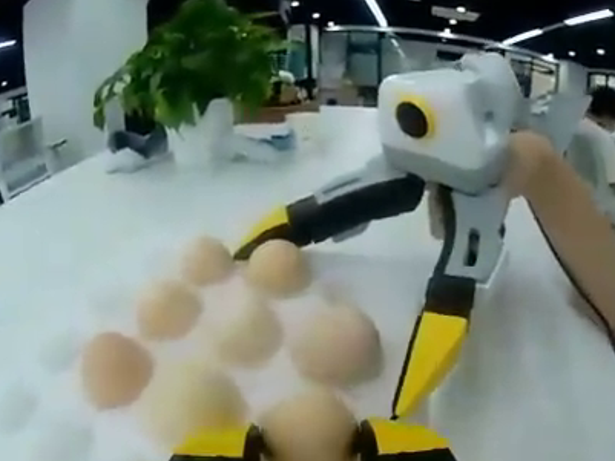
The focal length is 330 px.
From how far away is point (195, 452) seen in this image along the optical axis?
0.075m

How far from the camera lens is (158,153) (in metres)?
0.711

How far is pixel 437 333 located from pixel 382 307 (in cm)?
6.3

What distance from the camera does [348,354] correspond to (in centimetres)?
13.5

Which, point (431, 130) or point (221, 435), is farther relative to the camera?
point (431, 130)

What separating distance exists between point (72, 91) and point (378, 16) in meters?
4.768

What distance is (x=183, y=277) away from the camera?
8.10 inches

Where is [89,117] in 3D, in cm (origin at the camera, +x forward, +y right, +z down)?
(249.2, -207.1, -117.2)

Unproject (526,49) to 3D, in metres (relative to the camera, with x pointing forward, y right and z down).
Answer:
(4.168, 3.878, -3.406)

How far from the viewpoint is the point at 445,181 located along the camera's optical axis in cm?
17.7

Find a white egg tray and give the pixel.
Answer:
(29, 451)

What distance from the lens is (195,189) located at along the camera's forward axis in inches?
19.17

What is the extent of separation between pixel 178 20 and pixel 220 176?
0.313 meters

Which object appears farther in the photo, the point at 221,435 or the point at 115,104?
the point at 115,104

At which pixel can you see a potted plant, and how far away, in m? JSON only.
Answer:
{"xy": [195, 60], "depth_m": 0.468}

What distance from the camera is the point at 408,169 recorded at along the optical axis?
0.199 m

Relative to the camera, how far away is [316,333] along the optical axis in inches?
5.80

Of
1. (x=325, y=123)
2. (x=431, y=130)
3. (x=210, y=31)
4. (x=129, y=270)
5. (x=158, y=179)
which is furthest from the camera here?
(x=325, y=123)

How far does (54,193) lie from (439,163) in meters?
0.776
